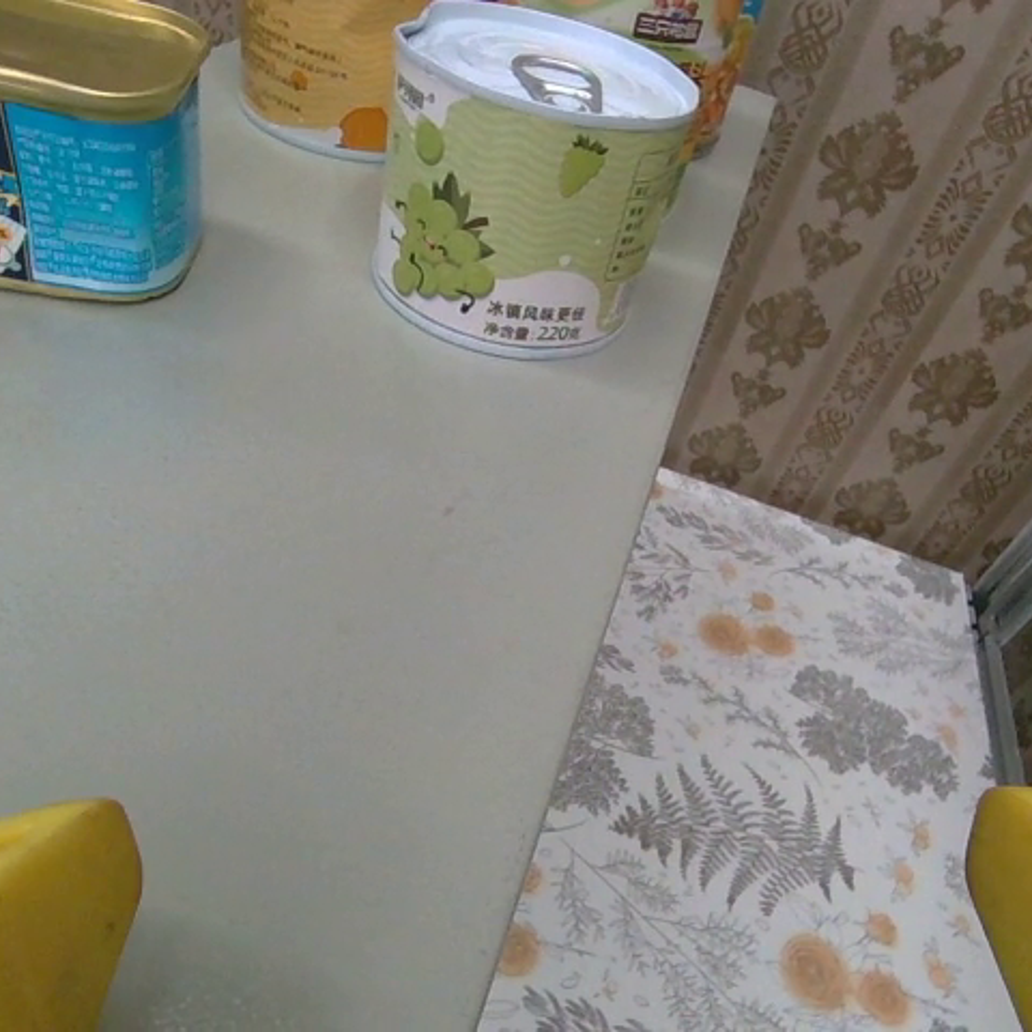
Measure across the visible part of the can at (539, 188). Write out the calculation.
Real size: about 6.8 cm
Edges: (389, 151), (660, 219)
Size in pixels = sqrt((660 - 389)^2 + (219 - 151)^2) = 279 px
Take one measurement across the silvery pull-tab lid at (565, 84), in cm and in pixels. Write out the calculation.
Real size: about 2.0 cm
Edges: (515, 72), (601, 94)
Size in pixels = sqrt((601 - 515)^2 + (94 - 72)^2) = 89 px
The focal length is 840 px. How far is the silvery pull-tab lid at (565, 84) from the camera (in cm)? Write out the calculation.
Distance = focal length * real size / size in pixels = 840 * 2.0 / 89 = 18.9 cm
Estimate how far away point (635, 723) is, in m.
0.57
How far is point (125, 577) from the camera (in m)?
0.14
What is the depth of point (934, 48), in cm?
52.7
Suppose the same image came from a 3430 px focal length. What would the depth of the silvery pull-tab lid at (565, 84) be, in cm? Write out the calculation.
Distance = focal length * real size / size in pixels = 3430 * 2.0 / 89 = 77.1 cm
